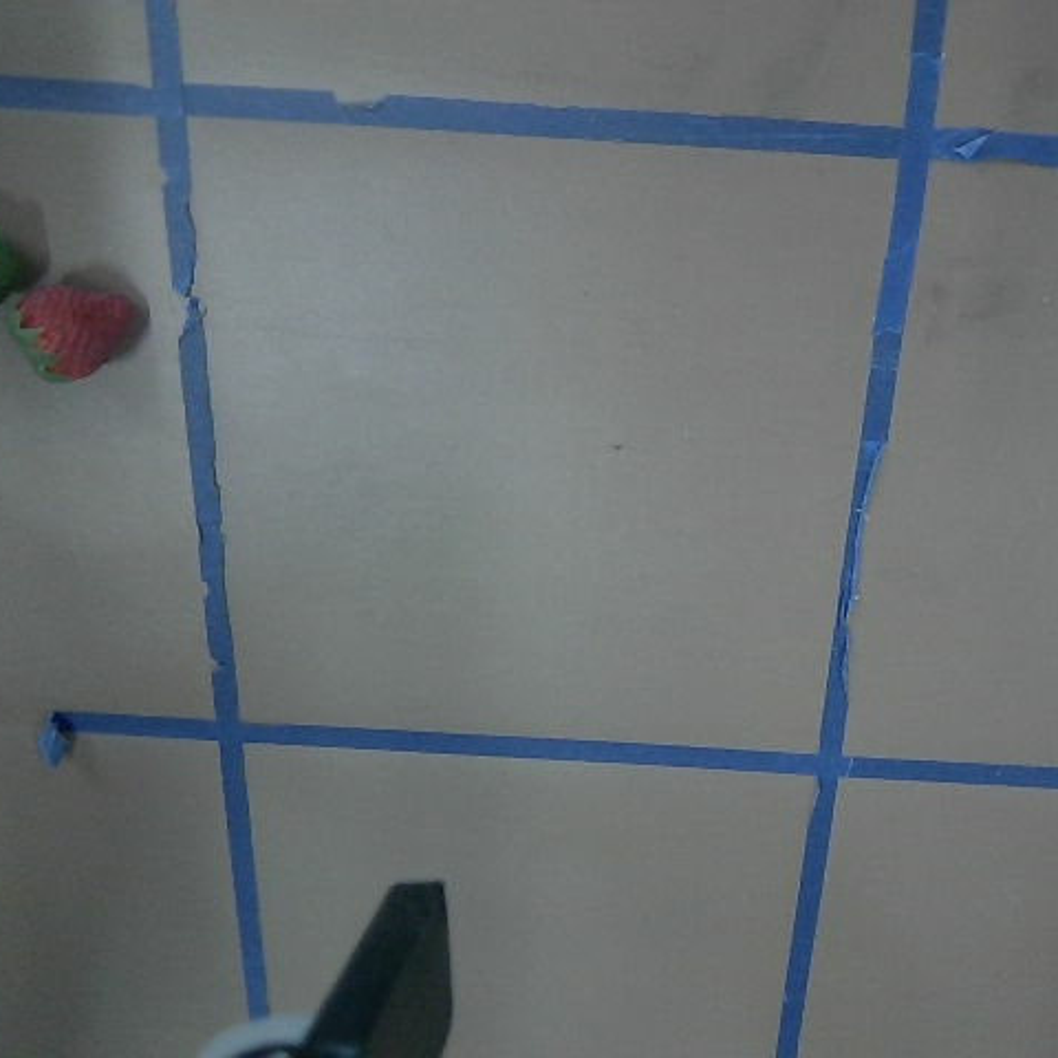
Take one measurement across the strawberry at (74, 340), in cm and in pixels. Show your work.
Actual size ≈ 3.1 cm
Opposite edges: (74, 287), (74, 380)
Apparent size = 380 - 287 = 93 px
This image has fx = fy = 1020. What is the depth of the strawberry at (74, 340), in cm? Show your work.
Depth = focal length · actual size / apparent size = 1020 · 3.1 / 93 = 34.0 cm
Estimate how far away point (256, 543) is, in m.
0.386
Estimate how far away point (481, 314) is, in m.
0.355
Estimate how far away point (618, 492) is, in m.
0.378
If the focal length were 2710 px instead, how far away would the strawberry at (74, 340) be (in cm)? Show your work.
Depth = focal length · actual size / apparent size = 2710 · 3.1 / 93 = 90.3 cm
